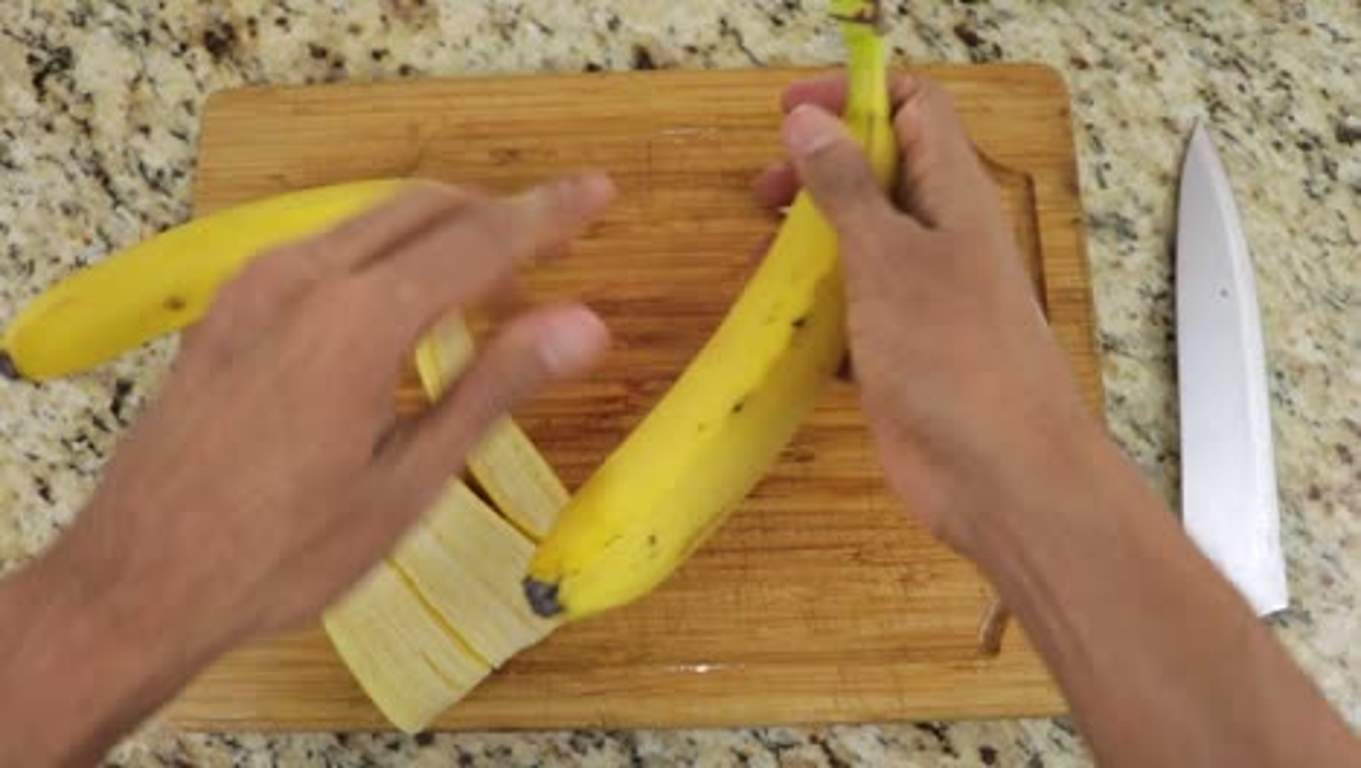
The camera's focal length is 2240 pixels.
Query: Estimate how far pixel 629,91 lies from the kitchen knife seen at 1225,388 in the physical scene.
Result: 28 cm
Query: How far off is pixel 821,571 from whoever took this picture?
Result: 89 cm
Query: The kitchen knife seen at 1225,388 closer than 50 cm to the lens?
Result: no
